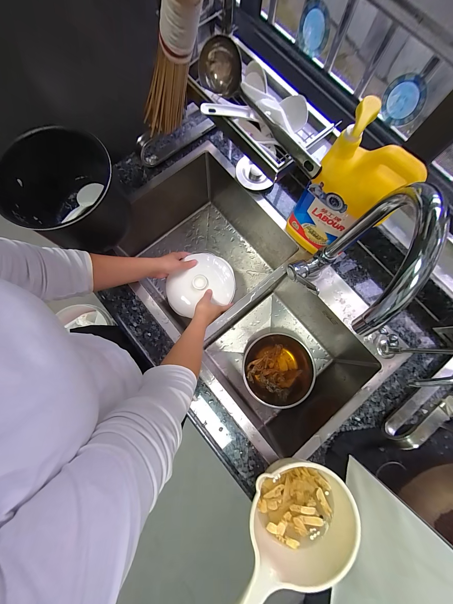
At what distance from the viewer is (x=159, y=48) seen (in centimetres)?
34.3

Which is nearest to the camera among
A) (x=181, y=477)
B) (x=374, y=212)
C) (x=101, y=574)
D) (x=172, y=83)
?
(x=101, y=574)

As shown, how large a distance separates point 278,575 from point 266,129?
30.78 inches

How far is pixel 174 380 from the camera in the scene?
28.3 centimetres

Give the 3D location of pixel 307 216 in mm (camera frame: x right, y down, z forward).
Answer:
(166, -175, 458)

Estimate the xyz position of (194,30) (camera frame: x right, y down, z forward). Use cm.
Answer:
(-4.3, -36.0, 29.7)

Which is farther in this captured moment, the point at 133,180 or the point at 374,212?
the point at 133,180

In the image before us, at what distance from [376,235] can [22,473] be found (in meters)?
0.65

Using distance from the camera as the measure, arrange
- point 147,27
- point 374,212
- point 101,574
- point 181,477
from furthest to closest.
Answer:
point 181,477
point 147,27
point 374,212
point 101,574

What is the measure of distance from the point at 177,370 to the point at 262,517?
0.36 metres

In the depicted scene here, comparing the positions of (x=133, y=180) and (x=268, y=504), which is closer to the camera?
(x=268, y=504)

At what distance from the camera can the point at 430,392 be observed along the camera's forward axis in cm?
47.0

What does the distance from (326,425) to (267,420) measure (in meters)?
0.22

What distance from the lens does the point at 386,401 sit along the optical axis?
1.589 ft

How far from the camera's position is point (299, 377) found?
0.65m

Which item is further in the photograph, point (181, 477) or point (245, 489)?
point (181, 477)

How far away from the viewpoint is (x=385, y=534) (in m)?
0.36

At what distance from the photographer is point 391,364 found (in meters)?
0.50

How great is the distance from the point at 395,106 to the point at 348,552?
0.80 metres

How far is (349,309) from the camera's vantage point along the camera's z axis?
52.6cm

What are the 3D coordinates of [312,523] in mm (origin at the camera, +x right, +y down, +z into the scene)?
(158, 410, 394)

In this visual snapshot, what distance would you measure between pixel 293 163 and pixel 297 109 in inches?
4.98

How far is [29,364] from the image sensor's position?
0.16 m
